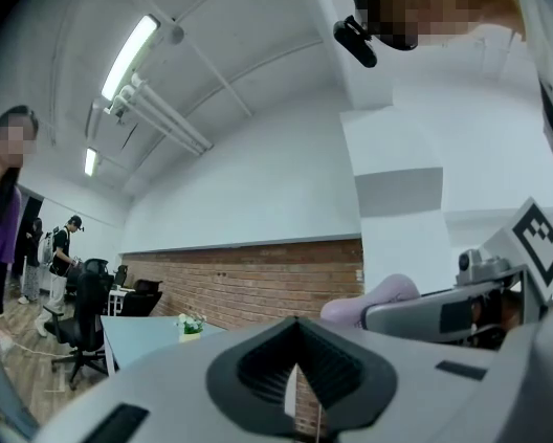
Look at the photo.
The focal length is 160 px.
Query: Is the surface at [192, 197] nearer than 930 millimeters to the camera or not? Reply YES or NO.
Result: NO
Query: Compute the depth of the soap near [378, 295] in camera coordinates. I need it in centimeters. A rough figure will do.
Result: 10 centimeters
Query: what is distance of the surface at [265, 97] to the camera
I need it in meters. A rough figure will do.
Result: 1.68 meters
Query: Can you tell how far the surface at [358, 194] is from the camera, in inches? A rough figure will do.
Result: 26 inches
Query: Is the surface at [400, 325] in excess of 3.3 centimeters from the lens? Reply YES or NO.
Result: YES
